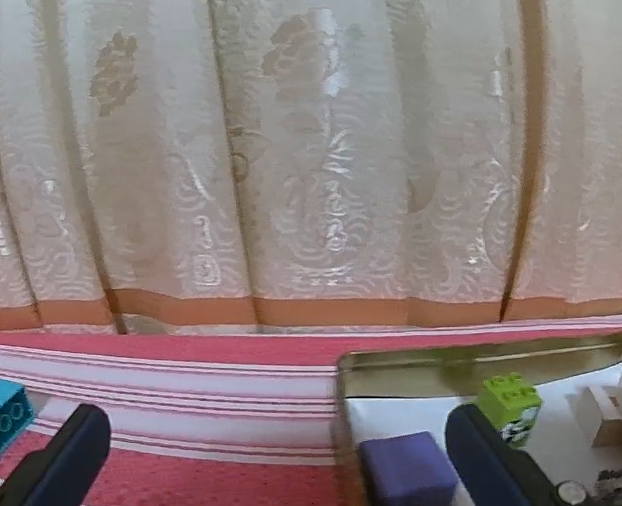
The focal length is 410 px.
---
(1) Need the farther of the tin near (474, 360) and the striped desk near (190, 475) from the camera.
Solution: The tin.
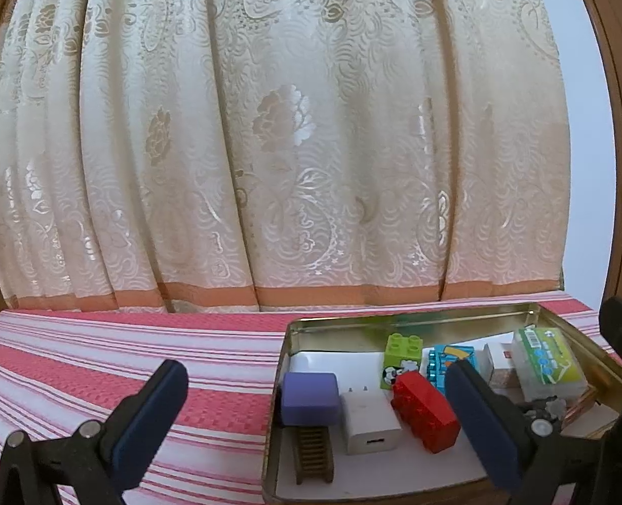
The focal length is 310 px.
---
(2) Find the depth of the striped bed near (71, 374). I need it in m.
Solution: Around 0.266 meters.
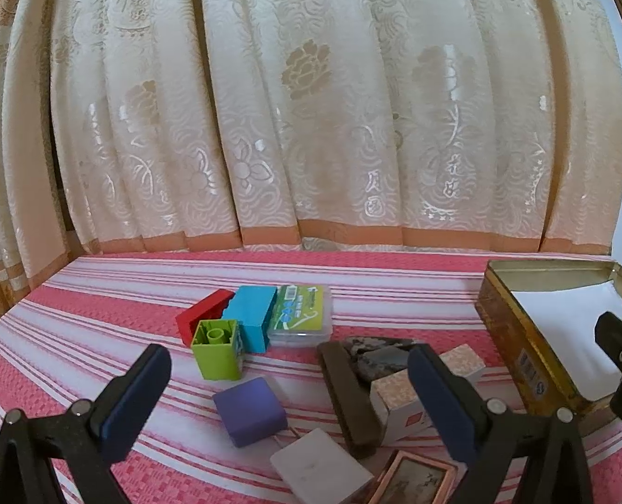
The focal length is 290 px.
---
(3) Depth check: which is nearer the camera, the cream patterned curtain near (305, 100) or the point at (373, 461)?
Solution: The point at (373, 461).
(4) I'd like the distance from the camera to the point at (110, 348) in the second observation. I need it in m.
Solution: Around 0.332 meters.
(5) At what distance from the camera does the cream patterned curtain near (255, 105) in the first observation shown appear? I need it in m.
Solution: Around 0.346 meters.
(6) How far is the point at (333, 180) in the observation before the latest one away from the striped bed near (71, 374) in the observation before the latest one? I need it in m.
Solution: Around 0.407 meters.
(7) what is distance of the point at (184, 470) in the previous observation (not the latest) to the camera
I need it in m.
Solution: Around 0.167 meters.
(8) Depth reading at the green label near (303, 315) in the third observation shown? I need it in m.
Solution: Around 0.241 meters.
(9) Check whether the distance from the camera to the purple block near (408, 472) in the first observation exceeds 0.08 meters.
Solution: Yes.
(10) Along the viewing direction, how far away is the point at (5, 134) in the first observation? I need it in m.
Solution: Around 0.292 meters.
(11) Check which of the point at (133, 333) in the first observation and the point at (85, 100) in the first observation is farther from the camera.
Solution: The point at (133, 333) in the first observation.
